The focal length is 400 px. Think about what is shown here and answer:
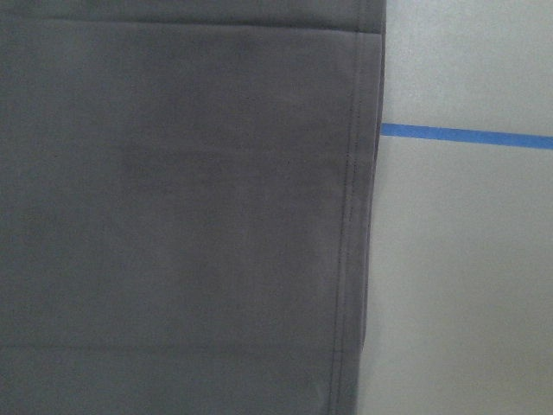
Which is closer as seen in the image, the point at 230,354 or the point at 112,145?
the point at 230,354

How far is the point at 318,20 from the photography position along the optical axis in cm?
32.8

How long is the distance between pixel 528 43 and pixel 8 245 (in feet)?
1.490

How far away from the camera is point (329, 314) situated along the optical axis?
305 mm

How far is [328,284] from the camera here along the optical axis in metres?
0.308

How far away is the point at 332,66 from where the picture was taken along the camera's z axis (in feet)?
1.065

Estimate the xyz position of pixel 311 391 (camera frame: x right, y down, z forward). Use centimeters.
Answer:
(2.6, 14.0, 30.3)

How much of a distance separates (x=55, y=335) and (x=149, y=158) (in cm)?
16.0

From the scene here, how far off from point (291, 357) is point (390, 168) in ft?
0.544

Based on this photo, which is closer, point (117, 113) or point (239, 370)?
point (239, 370)

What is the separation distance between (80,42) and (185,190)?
159 millimetres

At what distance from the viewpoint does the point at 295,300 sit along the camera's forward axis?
0.307 m

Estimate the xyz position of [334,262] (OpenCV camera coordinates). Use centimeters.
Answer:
(4.4, 4.4, 31.0)

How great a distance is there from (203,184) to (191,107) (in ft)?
0.214

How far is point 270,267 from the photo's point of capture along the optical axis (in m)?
0.312

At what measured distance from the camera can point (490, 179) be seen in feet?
1.017

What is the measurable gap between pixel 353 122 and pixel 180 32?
0.164 meters

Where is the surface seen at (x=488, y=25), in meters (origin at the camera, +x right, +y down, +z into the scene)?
(0.170, -0.145, 0.320)

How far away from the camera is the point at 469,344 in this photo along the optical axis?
0.301 m

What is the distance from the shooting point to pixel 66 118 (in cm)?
33.7
